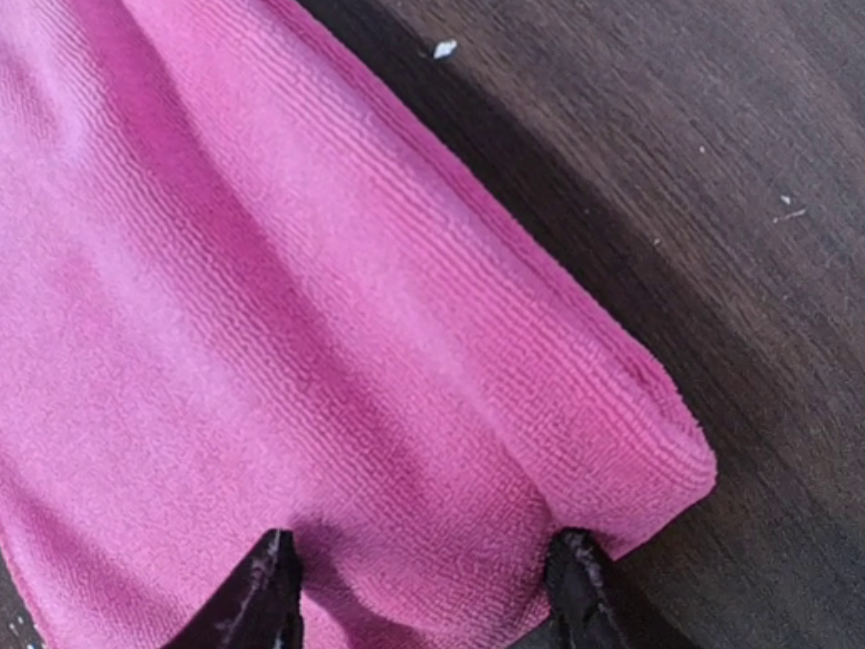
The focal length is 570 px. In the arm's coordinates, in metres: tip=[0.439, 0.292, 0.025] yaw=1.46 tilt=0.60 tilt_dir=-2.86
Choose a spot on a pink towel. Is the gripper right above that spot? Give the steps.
Pink towel: pixel (233, 310)
Going straight down, the gripper lands at: (424, 556)
Offset right in the picture ≈ -0.032 m
Offset up in the picture ≈ 0.046 m
Picture right, in the arm's axes = (cos(yaw), sin(yaw)) = (cos(1.46), sin(1.46)) = (0.111, 0.994)
Picture up, in the arm's axes = (-sin(yaw), cos(yaw)) = (-0.994, 0.111)
Move = offset right × picture right + offset up × picture up = -0.032 × (0.111, 0.994) + 0.046 × (-0.994, 0.111) = (-0.049, -0.027) m
Goal = tip + move = (0.439, 0.292) + (-0.049, -0.027) = (0.390, 0.265) m
Length of the move = √((-0.049)² + (-0.027)²) = 0.056 m
Lined up (within 0.02 m)? 0.056 ≥ 0.02, so no
